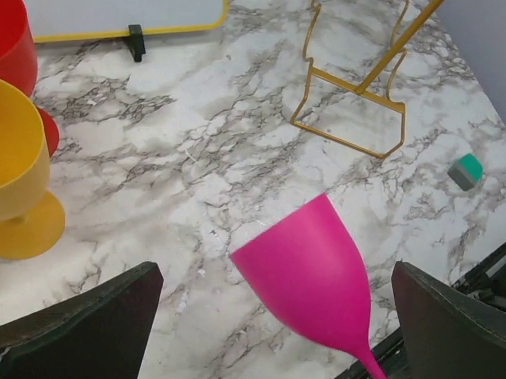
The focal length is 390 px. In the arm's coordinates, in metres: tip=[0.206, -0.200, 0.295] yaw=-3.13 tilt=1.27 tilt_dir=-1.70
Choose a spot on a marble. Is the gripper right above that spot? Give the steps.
Marble: at (181, 158)
Where the gripper would land: (174, 332)
Error right in the image ~ -0.014 m
Error up in the image ~ 0.193 m
Image right, in the arm's axes = (cos(yaw), sin(yaw)) = (cos(-3.13), sin(-3.13)) = (-1.000, -0.012)
Image up, in the arm's axes = (-sin(yaw), cos(yaw)) = (0.012, -1.000)
Move = error right * image right + error up * image up = -0.014 * (-1.000, -0.012) + 0.193 * (0.012, -1.000) = (0.016, -0.193) m
Goal = tip + move = (0.206, -0.200) + (0.016, -0.193) = (0.222, -0.393) m
Distance to move = sqrt(0.016**2 + (-0.193)**2) = 0.194 m
Lined up (within 0.02 m)? 0.194 >= 0.02, so no
